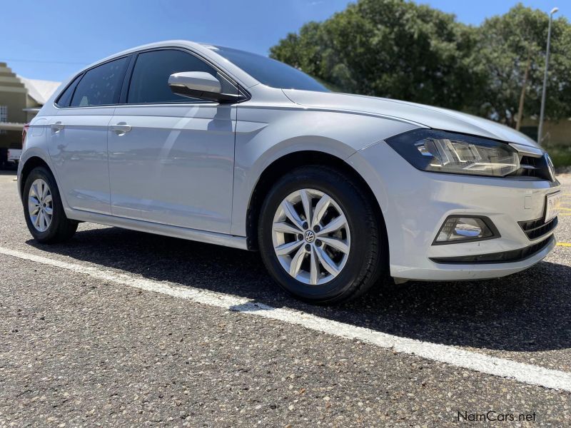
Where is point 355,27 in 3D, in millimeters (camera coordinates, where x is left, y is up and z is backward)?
(-3883, 10309, -26781)

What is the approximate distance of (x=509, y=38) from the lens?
31.2 metres

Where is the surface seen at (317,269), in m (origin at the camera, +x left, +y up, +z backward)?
(-0.18, -0.31, -2.75)

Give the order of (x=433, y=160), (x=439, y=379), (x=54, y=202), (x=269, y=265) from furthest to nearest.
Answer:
(x=54, y=202)
(x=269, y=265)
(x=433, y=160)
(x=439, y=379)

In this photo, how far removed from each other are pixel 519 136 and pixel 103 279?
9.43ft

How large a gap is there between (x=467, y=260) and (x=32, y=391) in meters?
2.04

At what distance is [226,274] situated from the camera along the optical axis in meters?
3.52

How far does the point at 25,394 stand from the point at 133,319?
0.77 metres

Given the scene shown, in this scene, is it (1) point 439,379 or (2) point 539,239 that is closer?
(1) point 439,379

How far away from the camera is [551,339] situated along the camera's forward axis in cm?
234

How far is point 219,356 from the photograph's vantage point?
2193 millimetres

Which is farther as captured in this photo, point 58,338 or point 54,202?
point 54,202

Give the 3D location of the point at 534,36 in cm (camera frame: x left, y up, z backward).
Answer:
(-1593, 1133, -3097)

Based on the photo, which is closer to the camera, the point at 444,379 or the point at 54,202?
the point at 444,379

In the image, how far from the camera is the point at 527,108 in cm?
3083

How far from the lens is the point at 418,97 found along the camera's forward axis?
1056 inches

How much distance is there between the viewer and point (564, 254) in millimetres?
4016

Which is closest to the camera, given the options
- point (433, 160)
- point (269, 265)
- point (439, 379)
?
point (439, 379)

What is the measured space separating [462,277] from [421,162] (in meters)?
0.62

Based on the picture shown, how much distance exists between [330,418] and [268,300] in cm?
126

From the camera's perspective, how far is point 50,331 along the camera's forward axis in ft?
8.22

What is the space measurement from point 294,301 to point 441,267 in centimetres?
91

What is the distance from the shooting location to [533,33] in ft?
102
